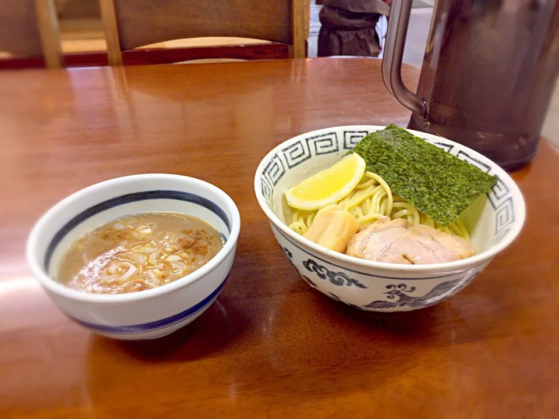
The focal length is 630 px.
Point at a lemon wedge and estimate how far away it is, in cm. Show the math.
Position in the image: (328, 184)
Edges: (289, 205), (365, 163)
Apparent size = sqrt((365 - 289)^2 + (205 - 163)^2) = 87 px
True size: about 6.8 cm
Depth = focal length * true size / apparent size = 630 * 6.8 / 87 = 49.2 cm
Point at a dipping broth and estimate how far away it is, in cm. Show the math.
Position in the image: (138, 253)
Edges: (58, 272), (220, 234)
Apparent size = sqrt((220 - 58)^2 + (272 - 234)^2) = 166 px
True size: about 11.3 cm
Depth = focal length * true size / apparent size = 630 * 11.3 / 166 = 42.9 cm
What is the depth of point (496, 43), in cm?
53.9
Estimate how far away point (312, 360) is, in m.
0.409
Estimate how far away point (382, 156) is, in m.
0.514
